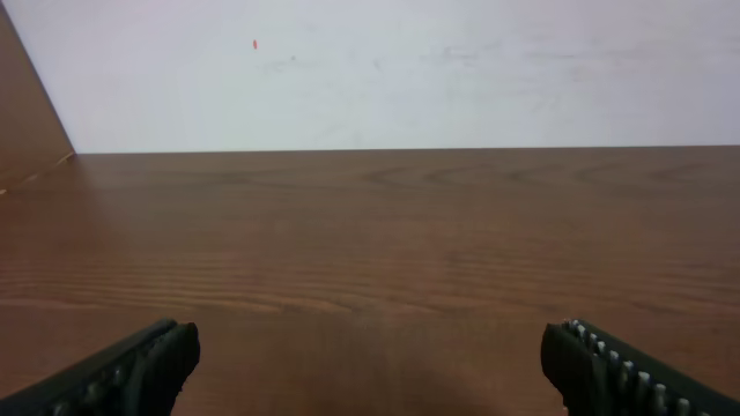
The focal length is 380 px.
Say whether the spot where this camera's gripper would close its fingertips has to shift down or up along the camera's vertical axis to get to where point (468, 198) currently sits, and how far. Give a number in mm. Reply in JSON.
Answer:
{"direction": "up", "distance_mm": 47}

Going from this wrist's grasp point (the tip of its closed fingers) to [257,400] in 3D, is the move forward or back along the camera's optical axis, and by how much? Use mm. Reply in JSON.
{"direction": "forward", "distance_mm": 160}

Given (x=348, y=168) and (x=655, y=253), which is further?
(x=348, y=168)

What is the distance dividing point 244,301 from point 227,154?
0.36m

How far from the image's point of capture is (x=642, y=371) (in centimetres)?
6.8

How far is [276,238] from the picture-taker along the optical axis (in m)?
0.41

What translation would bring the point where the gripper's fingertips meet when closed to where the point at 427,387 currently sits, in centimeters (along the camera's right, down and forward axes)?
(3.9, 9.1, 16.5)

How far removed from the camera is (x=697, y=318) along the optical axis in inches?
11.94

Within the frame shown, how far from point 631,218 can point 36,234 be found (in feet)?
2.27

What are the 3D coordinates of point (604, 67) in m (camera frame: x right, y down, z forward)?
(0.335, -0.204, 0.539)

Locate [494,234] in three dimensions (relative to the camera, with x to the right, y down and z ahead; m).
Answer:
(0.132, 0.028, 0.409)

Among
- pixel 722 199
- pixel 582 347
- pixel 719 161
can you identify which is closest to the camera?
pixel 582 347

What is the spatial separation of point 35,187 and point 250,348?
1.593 ft

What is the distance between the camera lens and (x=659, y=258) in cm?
36.7

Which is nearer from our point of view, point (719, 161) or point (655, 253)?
point (655, 253)

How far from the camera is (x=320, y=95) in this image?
57.9 cm

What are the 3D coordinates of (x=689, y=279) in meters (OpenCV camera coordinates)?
(0.290, 0.065, 0.341)

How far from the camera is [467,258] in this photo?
37.6 cm

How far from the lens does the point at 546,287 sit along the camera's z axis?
0.34m

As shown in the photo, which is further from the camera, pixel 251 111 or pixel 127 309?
pixel 251 111

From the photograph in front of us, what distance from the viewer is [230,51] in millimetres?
552

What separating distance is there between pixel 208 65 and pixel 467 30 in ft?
1.26

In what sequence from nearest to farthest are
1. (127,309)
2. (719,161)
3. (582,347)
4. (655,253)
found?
(582,347) → (127,309) → (655,253) → (719,161)

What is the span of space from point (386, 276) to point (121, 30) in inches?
21.05

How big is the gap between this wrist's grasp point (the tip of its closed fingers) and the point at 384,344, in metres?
0.21

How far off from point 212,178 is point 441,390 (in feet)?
1.44

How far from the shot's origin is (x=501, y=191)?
1.599 ft
